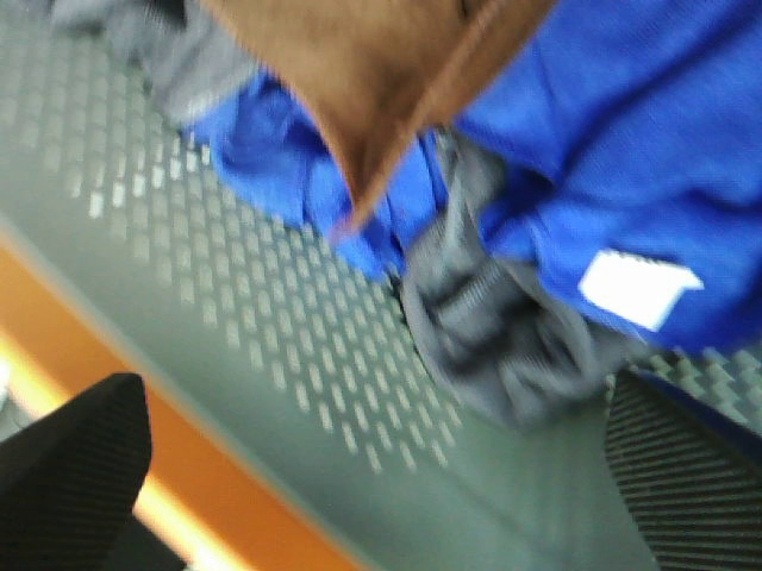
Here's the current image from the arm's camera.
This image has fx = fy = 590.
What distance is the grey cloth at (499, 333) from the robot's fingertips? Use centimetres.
13.2
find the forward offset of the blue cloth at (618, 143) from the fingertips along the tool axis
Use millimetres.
97
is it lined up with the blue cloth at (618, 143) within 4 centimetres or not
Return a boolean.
False
